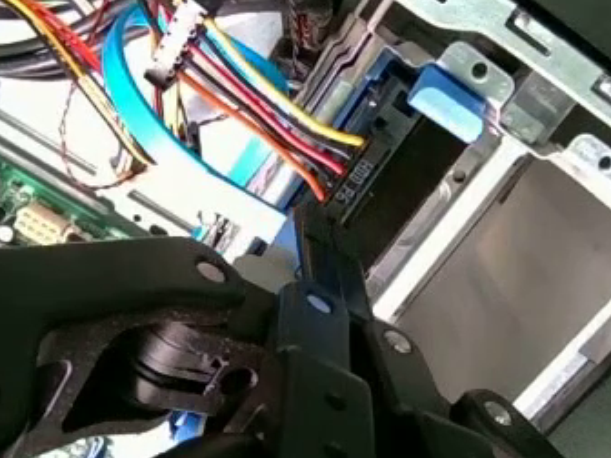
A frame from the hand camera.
From the camera's point of view, which is nearer: point (519, 244) or point (460, 409)? Reply in plain English.
The nearer one is point (460, 409).

Is point (11, 86) more remote from the camera than point (71, 322)?
yes

How far is point (533, 126) from where the picture was taken? Reply in plain English.
About 16.7 cm.

Please report the distance between the lens and point (590, 28). Reply in plain English.
About 14.2 cm.

